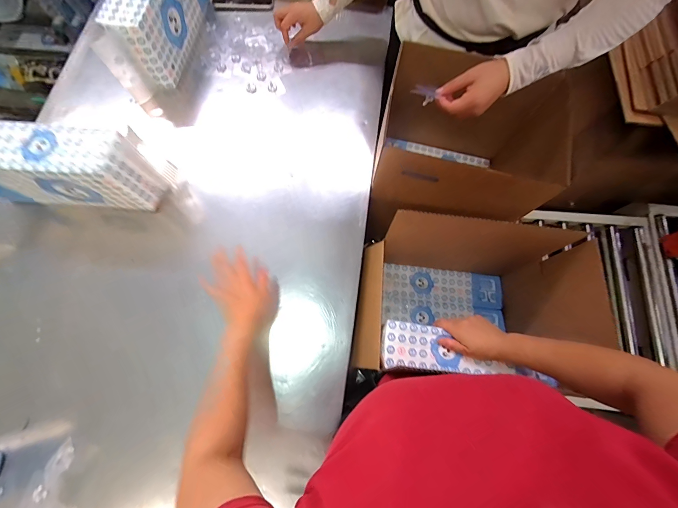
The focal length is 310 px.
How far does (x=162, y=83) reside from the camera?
73.1 cm

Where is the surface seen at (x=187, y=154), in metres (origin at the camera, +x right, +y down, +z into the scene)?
(-0.381, -0.249, 0.768)

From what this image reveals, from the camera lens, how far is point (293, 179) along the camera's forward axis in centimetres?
68.1

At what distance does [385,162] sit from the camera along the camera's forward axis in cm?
58.9

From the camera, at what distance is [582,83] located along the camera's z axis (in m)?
0.923

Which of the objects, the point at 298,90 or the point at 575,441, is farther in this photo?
the point at 298,90

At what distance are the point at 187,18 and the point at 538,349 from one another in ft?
3.417

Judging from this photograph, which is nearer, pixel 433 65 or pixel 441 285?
pixel 433 65

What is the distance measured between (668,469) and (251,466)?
0.532 meters

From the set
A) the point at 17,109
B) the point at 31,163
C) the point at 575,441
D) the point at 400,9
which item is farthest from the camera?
the point at 17,109

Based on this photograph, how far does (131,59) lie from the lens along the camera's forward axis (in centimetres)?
67.3

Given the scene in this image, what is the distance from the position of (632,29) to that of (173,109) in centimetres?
92.9

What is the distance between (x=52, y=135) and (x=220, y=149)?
1.033 feet

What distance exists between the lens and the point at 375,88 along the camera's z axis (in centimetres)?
76.5

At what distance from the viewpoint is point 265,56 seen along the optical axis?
0.786 metres

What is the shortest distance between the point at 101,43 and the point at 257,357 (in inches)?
27.55

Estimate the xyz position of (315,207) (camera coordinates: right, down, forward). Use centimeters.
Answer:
(-5.1, -10.2, 66.6)

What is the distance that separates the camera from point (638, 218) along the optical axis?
1.041m

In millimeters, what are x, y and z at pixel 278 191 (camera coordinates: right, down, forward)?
(-134, -139, 678)

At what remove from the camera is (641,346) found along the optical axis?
3.207 feet

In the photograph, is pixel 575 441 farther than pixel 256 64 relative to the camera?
No

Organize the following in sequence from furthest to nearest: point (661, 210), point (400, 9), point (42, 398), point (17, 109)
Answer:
point (17, 109) > point (661, 210) > point (400, 9) > point (42, 398)

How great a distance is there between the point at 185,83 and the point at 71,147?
383mm
